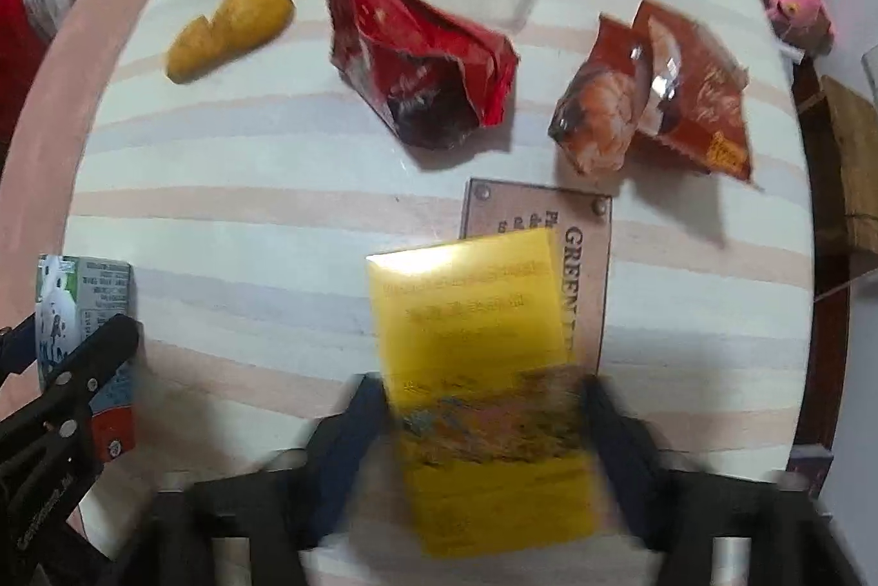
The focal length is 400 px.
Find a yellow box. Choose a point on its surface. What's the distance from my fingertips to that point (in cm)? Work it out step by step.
Where the fingertips would meet: at (482, 391), depth ≈ 12.9 cm
Yellow box: at (477, 375), depth ≈ 11.4 cm
Ahead = object depth - fingertip depth = 11.4 - 12.9 = -1.5 cm
Right of the fingertips ≈ -0.2 cm
Down from the fingertips ≈ -0.9 cm
Distance = sqrt(ahead^2 + right^2 + down^2) = sqrt((-1.5)^2 + (-0.2)^2 + (-0.9)^2) = 1.8 cm
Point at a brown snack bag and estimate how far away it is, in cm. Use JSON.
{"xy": [599, 110], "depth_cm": 10.9}
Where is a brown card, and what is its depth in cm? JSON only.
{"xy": [495, 206], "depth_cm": 13.1}
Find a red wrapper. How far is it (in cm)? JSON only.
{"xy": [438, 75], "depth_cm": 10.3}
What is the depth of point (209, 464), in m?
0.123
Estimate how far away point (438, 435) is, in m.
0.112
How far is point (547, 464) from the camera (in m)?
0.112
